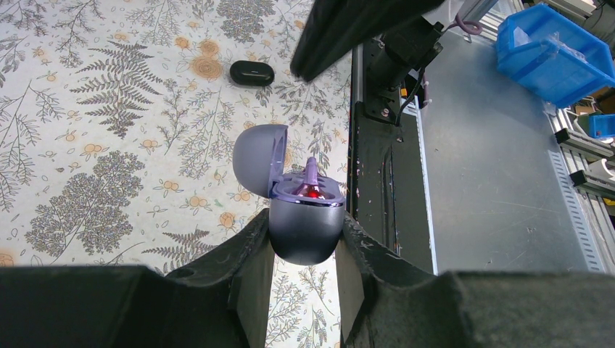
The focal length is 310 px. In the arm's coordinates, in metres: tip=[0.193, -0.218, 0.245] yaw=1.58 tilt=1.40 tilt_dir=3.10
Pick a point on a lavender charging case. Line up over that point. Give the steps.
Lavender charging case: at (306, 219)
Spot straight below the gripper: (304, 216)
Gap right in the picture ~ -0.012 m
Gap up in the picture ~ -0.018 m
Picture right, in the arm's axes = (cos(yaw), sin(yaw)) = (cos(1.58), sin(1.58)) = (-0.009, 1.000)
Picture up, in the arm's axes = (-sin(yaw), cos(yaw)) = (-1.000, -0.009)
Move = gap right * picture right + gap up * picture up = -0.012 * (-0.009, 1.000) + (-0.018) * (-1.000, -0.009) = (0.018, -0.012) m
New position = tip + move = (0.193, -0.218) + (0.018, -0.012) = (0.211, -0.230) m
Length of the move = sqrt(0.018**2 + (-0.012)**2) = 0.022 m
Lined up to begin with (within 0.02 m)? 0.022 >= 0.02, so no
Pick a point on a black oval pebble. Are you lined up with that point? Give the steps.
Black oval pebble: at (250, 72)
Spot straight below the gripper: (304, 216)
Gap right in the picture ~ -0.023 m
Gap up in the picture ~ 0.300 m
Picture right, in the arm's axes = (cos(yaw), sin(yaw)) = (cos(1.58), sin(1.58)) = (-0.009, 1.000)
Picture up, in the arm's axes = (-sin(yaw), cos(yaw)) = (-1.000, -0.009)
Move = gap right * picture right + gap up * picture up = -0.023 * (-0.009, 1.000) + 0.300 * (-1.000, -0.009) = (-0.300, -0.026) m
New position = tip + move = (0.193, -0.218) + (-0.300, -0.026) = (-0.107, -0.244) m
Length of the move = sqrt((-0.300)**2 + (-0.026)**2) = 0.301 m
Lined up (within 0.02 m)? 0.301 >= 0.02, so no
